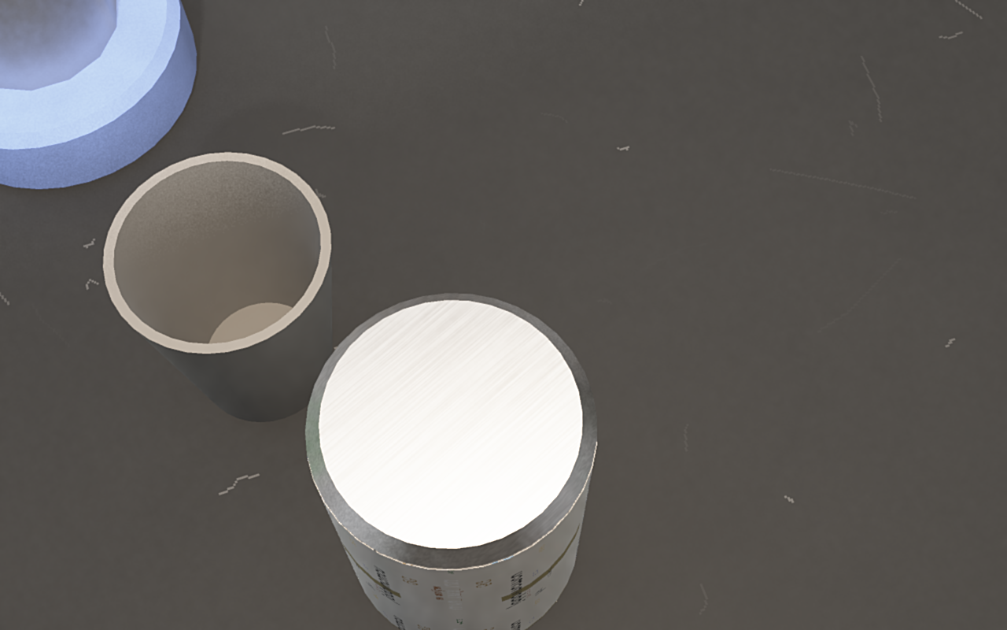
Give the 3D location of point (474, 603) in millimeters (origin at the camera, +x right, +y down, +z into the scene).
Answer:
(-8, 78, 344)

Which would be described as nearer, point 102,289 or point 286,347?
point 286,347

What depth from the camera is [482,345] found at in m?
0.328

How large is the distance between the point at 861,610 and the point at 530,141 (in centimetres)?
20.6

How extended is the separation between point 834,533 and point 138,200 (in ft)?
0.803

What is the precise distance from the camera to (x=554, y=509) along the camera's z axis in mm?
311

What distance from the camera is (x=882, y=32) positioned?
505 millimetres

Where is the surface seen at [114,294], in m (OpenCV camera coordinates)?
(-0.112, -0.006, 0.366)

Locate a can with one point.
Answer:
(455,461)

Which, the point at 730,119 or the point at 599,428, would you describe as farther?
the point at 730,119

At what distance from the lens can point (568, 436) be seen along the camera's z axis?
318 millimetres

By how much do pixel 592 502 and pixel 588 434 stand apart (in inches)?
4.32

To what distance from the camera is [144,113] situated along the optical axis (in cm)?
46.3

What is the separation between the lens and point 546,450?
316 millimetres

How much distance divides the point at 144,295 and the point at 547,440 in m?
0.147

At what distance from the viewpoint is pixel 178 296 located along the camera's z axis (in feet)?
1.369

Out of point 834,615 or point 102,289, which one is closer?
point 834,615

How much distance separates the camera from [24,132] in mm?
446
